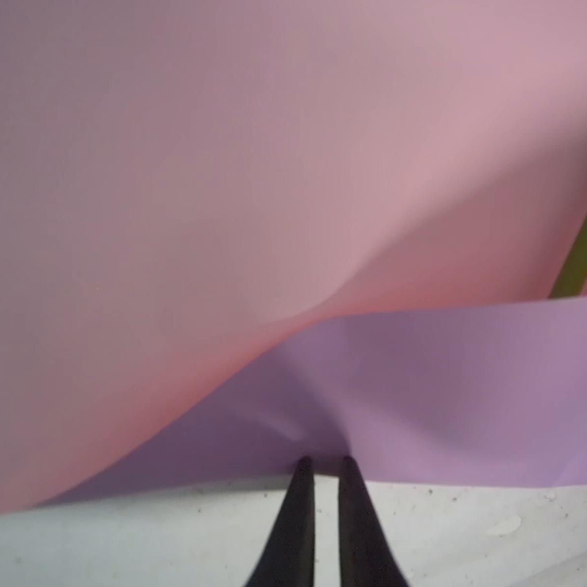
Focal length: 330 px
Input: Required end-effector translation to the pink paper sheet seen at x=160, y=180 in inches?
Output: The pink paper sheet is 1.1 in to the left, 3.1 in up and 0.1 in back.
